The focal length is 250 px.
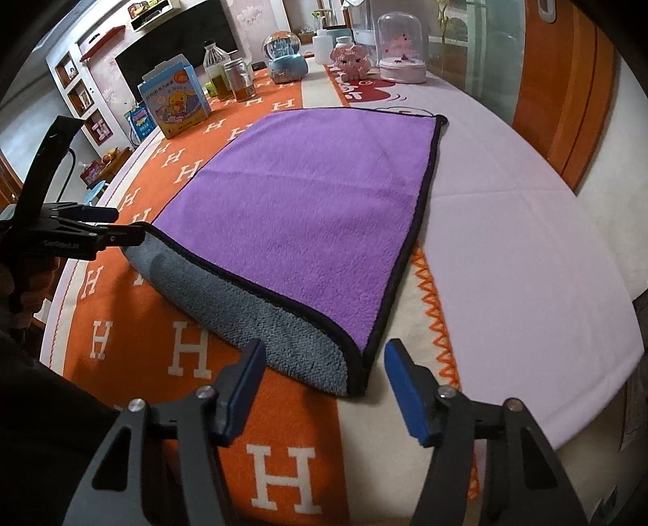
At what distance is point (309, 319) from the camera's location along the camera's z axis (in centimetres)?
13.9

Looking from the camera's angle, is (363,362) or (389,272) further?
(389,272)

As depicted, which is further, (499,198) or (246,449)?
(499,198)

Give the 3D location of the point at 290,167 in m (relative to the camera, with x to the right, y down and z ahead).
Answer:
(-0.038, -0.118, 0.245)

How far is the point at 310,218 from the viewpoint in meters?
0.200

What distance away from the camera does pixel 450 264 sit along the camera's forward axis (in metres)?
0.163

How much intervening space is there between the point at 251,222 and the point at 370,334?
142 millimetres

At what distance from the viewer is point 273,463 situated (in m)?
0.115

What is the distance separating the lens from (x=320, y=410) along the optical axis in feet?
0.425

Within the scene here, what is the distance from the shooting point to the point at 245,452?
0.395ft

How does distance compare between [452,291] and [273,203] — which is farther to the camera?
[273,203]

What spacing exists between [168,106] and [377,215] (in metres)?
0.563

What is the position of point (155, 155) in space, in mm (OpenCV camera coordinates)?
(-381, -274, 407)

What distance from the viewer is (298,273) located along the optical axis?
174 mm

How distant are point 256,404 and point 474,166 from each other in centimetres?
29.8

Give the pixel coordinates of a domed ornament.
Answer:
[400, 48]

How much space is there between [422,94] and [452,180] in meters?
0.283

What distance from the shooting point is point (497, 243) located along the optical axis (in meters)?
0.164
